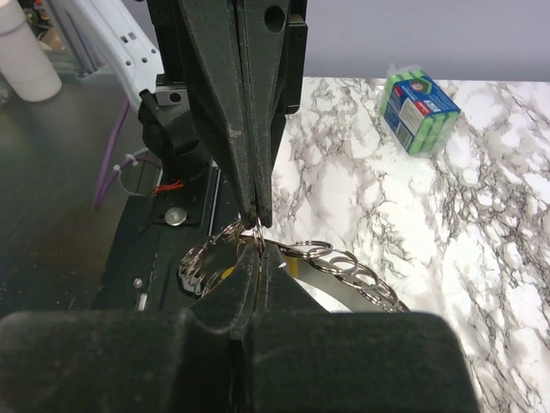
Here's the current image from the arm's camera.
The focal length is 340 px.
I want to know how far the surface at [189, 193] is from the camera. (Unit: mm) It's 490 millimeters away.
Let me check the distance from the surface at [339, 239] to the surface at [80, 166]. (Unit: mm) Somewhere around 415 millimeters.
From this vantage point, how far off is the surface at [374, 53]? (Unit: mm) Looks like 654 millimeters.
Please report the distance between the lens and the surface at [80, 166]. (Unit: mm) It's about 527 millimeters away.
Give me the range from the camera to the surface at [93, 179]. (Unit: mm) Approximately 512 millimeters.
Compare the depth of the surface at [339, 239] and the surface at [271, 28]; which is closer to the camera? That would be the surface at [271, 28].
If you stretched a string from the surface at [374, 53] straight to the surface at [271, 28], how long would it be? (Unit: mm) ~602 millimeters
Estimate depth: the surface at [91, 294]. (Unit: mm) Estimated at 407 millimeters.
